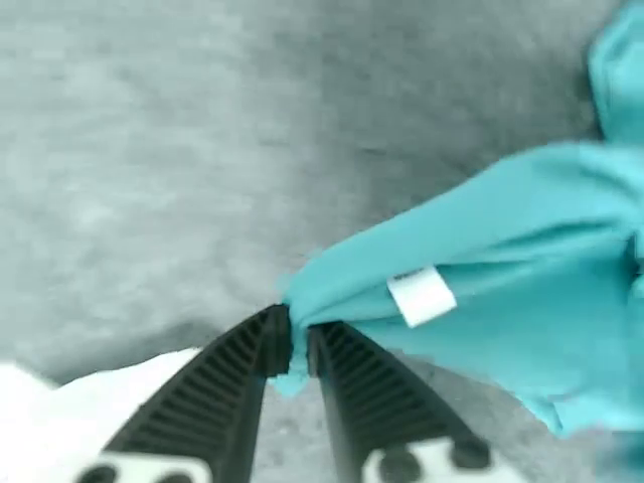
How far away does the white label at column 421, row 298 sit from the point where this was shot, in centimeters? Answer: 12.2cm
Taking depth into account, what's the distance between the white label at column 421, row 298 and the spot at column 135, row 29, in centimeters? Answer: 15.0cm
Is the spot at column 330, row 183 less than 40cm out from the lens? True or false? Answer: true
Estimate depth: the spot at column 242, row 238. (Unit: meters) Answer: 0.204m
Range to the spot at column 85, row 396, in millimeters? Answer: 224mm
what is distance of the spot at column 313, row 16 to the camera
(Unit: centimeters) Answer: 17.7cm
